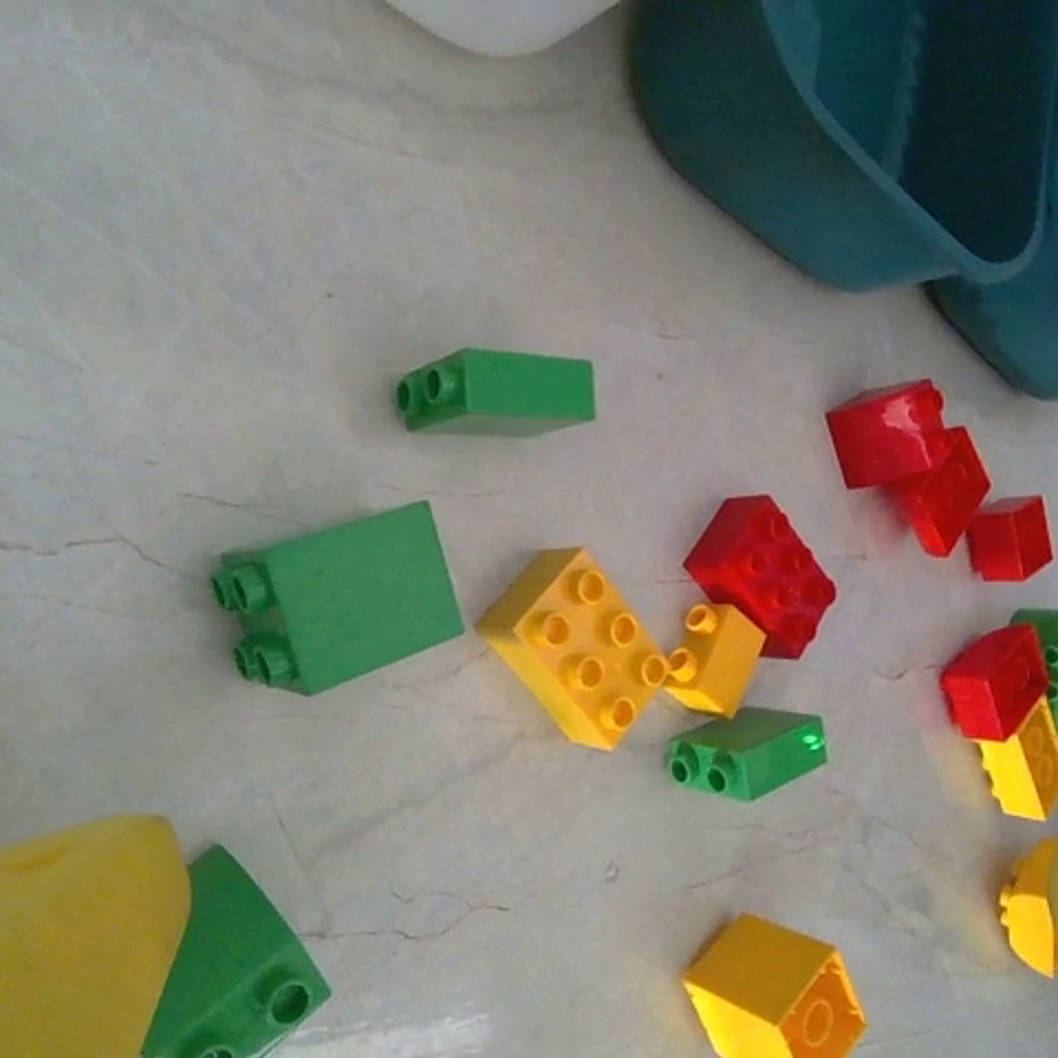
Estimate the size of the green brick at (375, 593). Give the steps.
Real size ≈ 4.6 cm
Endpoints: (246, 631), (449, 572)
Apparent size = √((449 − 246)² + (631 − 572)²) = 211 px
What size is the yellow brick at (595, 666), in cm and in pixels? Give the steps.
Real size ≈ 5.0 cm
Endpoints: (520, 577), (638, 717)
Apparent size = √((638 − 520)² + (717 − 577)²) = 183 px
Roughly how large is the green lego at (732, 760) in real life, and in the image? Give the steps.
Real size ≈ 4.8 cm
Endpoints: (679, 782), (820, 725)
Apparent size = √((820 − 679)² + (782 − 725)²) = 152 px
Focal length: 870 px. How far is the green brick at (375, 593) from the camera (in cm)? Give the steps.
Distance = focal length × real size ÷ apparent size = 870 × 4.6 ÷ 211 = 19.0 cm
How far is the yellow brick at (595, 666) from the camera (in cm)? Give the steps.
Distance = focal length × real size ÷ apparent size = 870 × 5.0 ÷ 183 = 23.8 cm
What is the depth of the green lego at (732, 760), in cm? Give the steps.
Distance = focal length × real size ÷ apparent size = 870 × 4.8 ÷ 152 = 27.5 cm
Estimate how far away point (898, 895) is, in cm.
34.8
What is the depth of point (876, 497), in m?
0.352
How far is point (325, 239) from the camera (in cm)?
21.3
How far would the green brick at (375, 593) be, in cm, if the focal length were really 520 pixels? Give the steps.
Distance = focal length × real size ÷ apparent size = 520 × 4.6 ÷ 211 = 11.3 cm
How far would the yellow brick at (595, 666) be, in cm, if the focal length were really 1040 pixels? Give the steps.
Distance = focal length × real size ÷ apparent size = 1040 × 5.0 ÷ 183 = 28.4 cm
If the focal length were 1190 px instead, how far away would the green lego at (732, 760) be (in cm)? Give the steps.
Distance = focal length × real size ÷ apparent size = 1190 × 4.8 ÷ 152 = 37.6 cm
